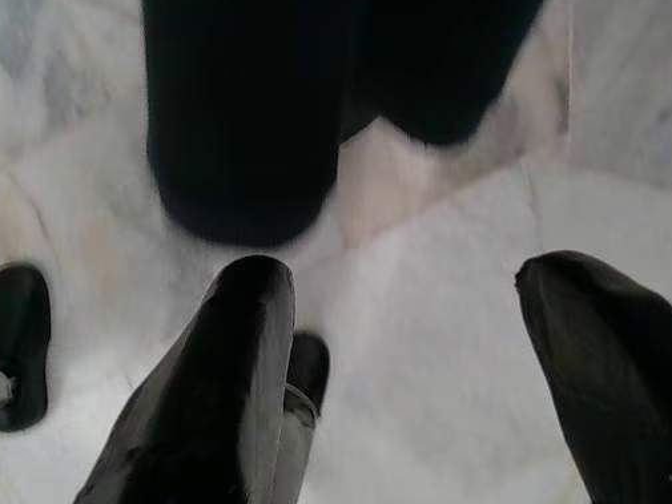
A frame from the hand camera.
the surface at (369, 346) camera distance (cm) = 64
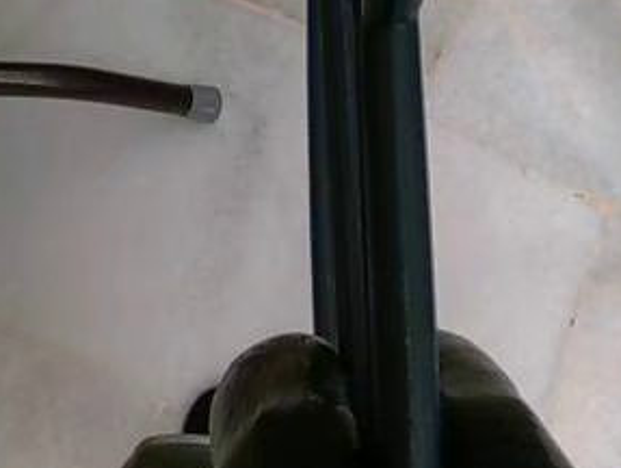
the surface at (256, 447) camera distance (cm) = 7
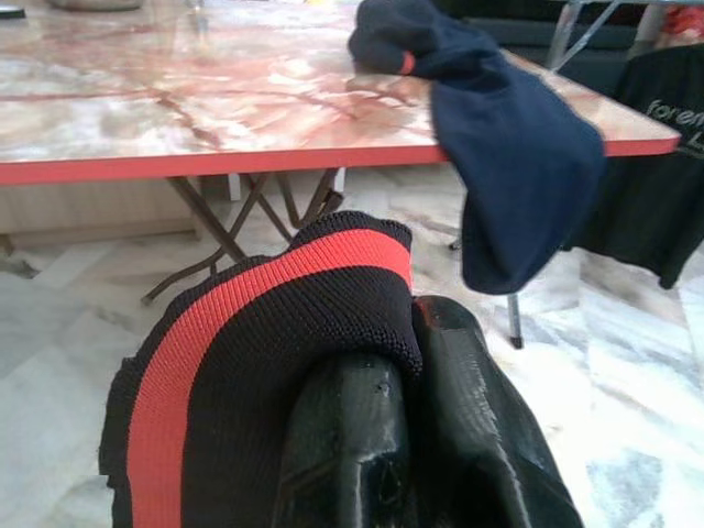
the surface at (583, 364) camera distance (cm) = 119
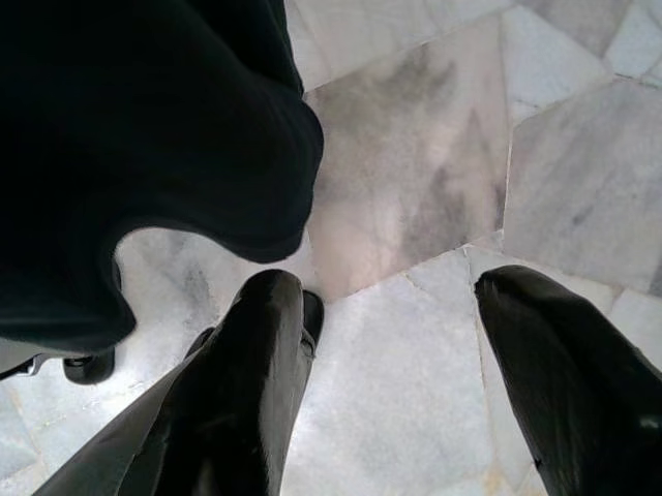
the surface at (319, 288) camera distance (cm) = 64
